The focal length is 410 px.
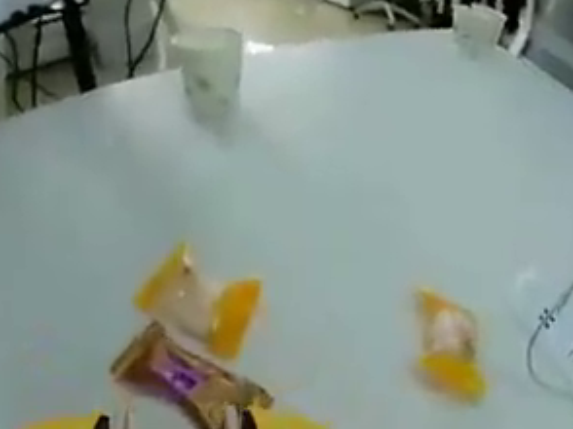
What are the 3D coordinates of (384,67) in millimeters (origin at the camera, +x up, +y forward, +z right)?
(212, 574, 154)

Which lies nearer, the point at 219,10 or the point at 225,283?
the point at 225,283

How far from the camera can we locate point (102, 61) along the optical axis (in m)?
1.976

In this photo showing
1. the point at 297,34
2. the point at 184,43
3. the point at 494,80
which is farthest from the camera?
the point at 297,34

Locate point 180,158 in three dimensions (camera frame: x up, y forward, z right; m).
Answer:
(0.052, 0.369, -0.097)

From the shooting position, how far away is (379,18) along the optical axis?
131.27 inches

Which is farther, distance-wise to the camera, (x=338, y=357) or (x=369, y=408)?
(x=338, y=357)

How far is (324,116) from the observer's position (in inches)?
17.71

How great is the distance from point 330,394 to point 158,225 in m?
0.178

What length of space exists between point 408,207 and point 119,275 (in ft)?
0.797

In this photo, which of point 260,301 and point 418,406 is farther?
point 260,301

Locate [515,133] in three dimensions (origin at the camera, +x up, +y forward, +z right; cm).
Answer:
(10.5, 48.8, 31.5)

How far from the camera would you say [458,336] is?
238mm

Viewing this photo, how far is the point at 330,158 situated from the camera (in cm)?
39.1

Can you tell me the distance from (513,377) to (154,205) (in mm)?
306

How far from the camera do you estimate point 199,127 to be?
0.411 metres

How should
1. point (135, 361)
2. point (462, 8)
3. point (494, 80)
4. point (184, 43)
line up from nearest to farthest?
point (135, 361) < point (184, 43) < point (494, 80) < point (462, 8)

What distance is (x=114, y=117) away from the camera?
41.5cm

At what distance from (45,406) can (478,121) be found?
54.5 cm

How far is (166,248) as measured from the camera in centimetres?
29.0

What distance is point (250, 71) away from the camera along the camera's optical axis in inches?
20.46

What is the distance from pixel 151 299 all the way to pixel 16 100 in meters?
2.219

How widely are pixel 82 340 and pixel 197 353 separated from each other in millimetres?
74
